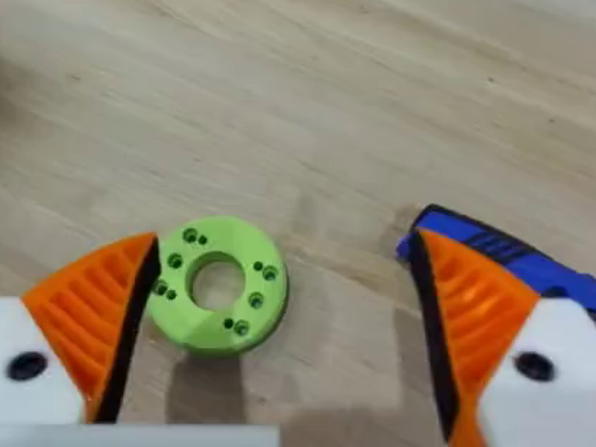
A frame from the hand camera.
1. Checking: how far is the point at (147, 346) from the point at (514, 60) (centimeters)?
34.8cm
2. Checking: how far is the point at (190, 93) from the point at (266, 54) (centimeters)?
6.9cm
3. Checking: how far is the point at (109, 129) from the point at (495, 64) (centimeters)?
30.2cm
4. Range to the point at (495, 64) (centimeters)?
42.4cm
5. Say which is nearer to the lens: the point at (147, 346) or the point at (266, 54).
The point at (147, 346)
